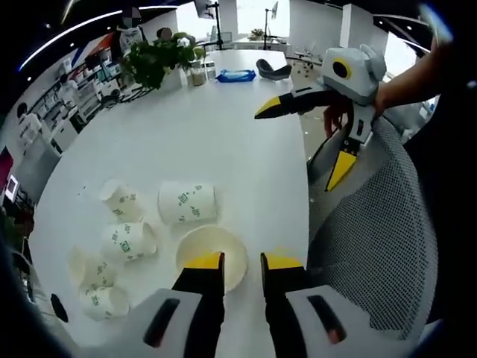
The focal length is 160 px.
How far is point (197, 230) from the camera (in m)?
0.154
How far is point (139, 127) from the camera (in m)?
0.447
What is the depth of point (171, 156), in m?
0.349
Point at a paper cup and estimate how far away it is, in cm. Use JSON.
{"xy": [182, 203], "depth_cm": 20.8}
